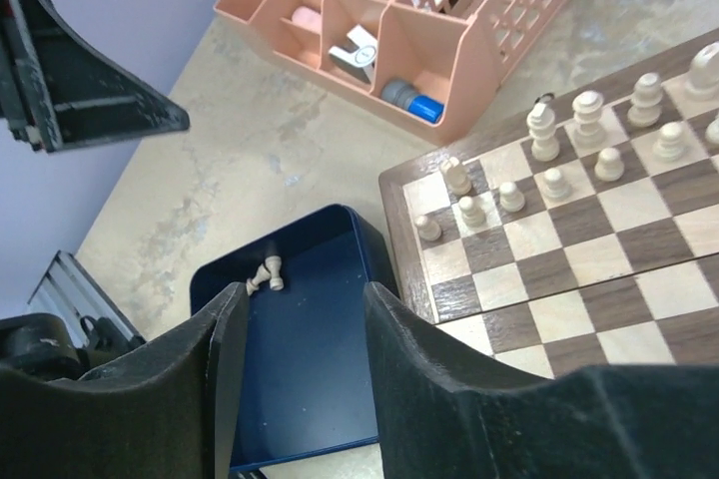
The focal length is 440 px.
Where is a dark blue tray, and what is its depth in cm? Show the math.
Location: (308, 369)
Endpoints: (276, 232), (333, 451)
Size in the image = √((333 - 276)² + (451 - 232)²) = 226 px
Physical size ≈ 19.2 cm
Distance from the camera = focal length · physical size / size in the image = 440 · 19.2 / 226 = 37.4 cm
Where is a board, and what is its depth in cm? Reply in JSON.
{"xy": [622, 215], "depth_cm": 27.4}
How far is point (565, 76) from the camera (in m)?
0.348
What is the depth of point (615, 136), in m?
0.292
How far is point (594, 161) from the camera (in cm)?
29.4
